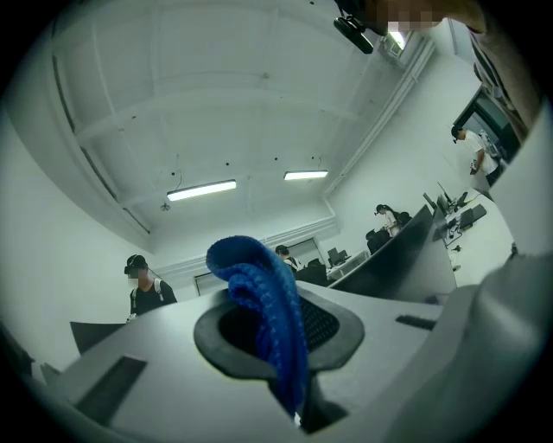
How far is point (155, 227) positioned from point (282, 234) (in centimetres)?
336.0

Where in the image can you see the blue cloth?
[258,294]

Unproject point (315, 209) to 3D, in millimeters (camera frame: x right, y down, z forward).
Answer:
(1306, -301, 4054)

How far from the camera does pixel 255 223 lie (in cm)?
342.5

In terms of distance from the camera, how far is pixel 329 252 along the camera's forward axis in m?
3.502

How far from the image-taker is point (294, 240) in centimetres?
371.7

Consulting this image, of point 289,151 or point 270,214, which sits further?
point 270,214

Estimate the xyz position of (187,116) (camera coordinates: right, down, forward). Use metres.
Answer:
(-1.256, -1.488, 1.382)

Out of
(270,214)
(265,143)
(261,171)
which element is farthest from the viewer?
(270,214)

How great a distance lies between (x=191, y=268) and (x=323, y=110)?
450.3cm

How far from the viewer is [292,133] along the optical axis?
92.59 inches

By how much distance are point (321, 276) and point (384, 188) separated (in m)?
2.969

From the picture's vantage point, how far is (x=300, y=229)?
3.497 m

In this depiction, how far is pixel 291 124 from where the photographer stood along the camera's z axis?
7.051ft

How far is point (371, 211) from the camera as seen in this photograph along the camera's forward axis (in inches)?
117.27

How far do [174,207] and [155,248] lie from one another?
1.170m

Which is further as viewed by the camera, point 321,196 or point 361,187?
point 321,196

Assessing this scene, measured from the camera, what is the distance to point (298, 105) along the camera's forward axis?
6.067ft
